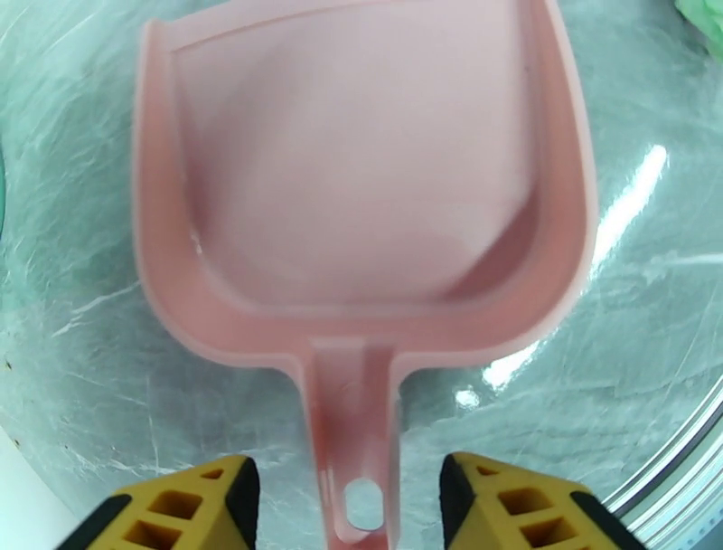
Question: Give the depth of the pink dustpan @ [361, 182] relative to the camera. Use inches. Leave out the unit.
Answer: 4.7

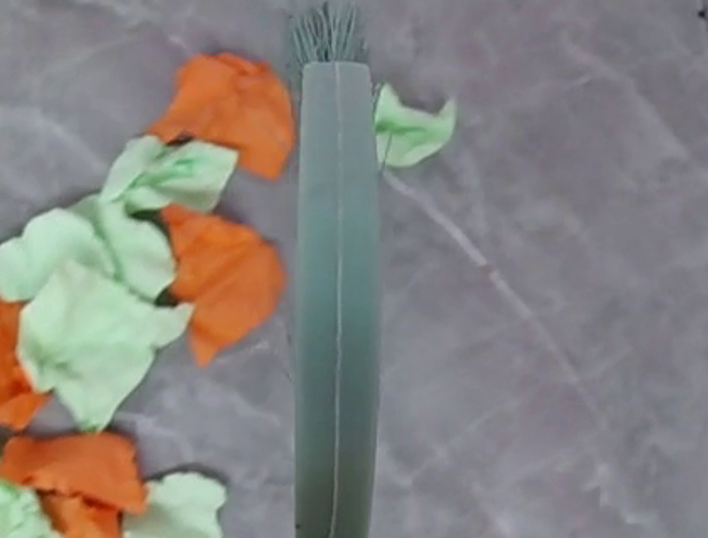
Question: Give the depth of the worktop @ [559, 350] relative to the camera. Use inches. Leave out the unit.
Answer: 16.3

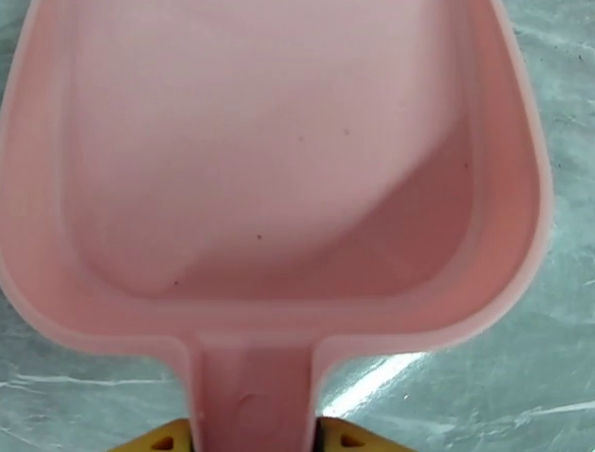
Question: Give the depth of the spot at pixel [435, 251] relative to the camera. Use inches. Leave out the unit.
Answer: 4.6

